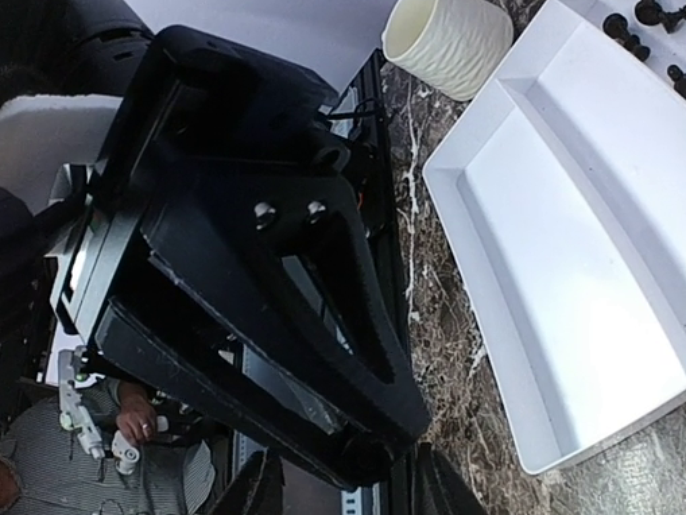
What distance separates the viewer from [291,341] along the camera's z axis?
94mm

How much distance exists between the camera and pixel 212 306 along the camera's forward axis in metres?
0.095

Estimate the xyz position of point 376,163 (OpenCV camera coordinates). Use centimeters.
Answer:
(4.0, -11.0, 53.8)

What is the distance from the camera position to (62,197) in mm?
103

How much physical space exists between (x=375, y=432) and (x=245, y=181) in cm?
6.4

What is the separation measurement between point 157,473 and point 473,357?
88.4 centimetres

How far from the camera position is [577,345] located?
249 millimetres

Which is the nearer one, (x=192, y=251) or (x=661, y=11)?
(x=192, y=251)

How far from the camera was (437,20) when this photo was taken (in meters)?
0.332

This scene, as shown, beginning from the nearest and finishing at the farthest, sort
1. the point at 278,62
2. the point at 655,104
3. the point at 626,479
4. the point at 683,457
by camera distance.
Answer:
1. the point at 278,62
2. the point at 683,457
3. the point at 626,479
4. the point at 655,104

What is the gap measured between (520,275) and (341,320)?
219 mm

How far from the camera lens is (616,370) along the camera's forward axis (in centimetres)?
22.1

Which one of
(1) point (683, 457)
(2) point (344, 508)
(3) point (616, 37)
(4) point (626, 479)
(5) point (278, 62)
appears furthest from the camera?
(2) point (344, 508)

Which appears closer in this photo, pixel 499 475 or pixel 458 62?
pixel 499 475

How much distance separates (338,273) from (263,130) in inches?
1.71

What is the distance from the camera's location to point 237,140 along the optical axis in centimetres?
11.0

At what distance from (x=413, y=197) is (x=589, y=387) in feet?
0.898

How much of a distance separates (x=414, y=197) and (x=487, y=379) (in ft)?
0.684

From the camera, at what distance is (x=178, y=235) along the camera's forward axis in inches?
3.66

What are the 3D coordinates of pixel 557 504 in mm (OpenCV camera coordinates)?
(127, 149, 230)

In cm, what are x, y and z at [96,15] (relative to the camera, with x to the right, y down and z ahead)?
(-8.9, -8.6, 13.4)

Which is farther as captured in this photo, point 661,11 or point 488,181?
point 488,181

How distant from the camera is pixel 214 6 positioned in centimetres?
56.5
